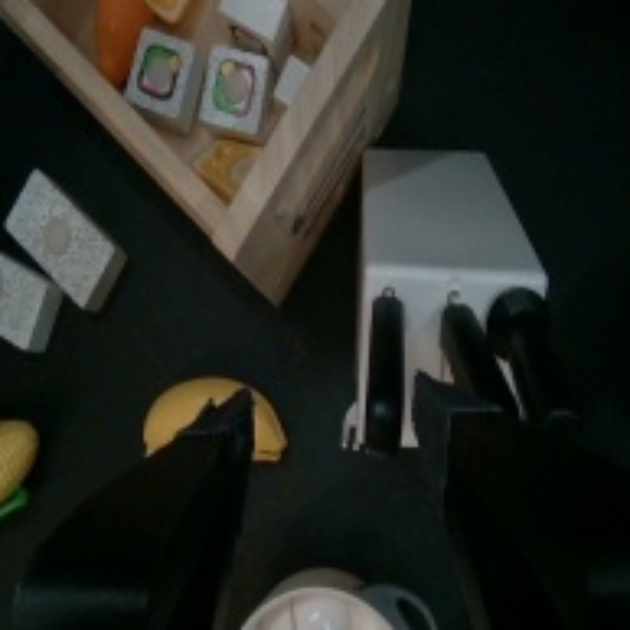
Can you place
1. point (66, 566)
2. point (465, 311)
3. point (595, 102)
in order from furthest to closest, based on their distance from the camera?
1. point (595, 102)
2. point (465, 311)
3. point (66, 566)

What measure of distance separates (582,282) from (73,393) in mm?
351

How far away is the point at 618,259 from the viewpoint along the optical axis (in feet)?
1.09

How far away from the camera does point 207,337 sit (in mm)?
355

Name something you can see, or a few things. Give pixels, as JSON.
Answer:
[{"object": "cleaver", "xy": [452, 337]}, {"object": "white block", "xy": [442, 230]}, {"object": "open wooden crate", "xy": [311, 155]}]

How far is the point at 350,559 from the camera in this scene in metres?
0.33

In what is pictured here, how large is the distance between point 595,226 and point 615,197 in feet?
0.06

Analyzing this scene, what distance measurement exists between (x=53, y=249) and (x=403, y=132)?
245mm

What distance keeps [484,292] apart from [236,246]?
103 millimetres

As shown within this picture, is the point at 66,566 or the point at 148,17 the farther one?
the point at 148,17

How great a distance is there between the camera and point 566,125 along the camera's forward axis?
13.55 inches

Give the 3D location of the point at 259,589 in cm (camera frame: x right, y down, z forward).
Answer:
(-3.7, 13.7, 33.6)

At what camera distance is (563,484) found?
84mm

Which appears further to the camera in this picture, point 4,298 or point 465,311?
point 4,298

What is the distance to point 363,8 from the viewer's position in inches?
8.83

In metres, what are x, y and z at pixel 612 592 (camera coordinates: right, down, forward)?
(0.041, 0.029, 0.070)

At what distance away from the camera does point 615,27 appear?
1.138 feet

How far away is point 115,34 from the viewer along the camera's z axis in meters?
0.34
